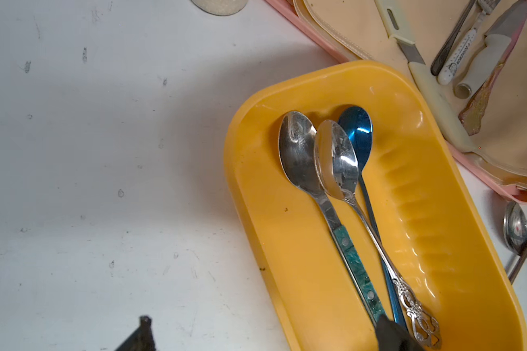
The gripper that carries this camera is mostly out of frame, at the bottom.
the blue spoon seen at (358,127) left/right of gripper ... right
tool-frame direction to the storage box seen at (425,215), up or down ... down
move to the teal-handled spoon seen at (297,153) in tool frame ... right: 0.03 m / up: 0.01 m / forward: 0.14 m
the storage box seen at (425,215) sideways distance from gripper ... right: 0.14 m
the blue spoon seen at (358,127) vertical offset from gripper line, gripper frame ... up: 0.02 m
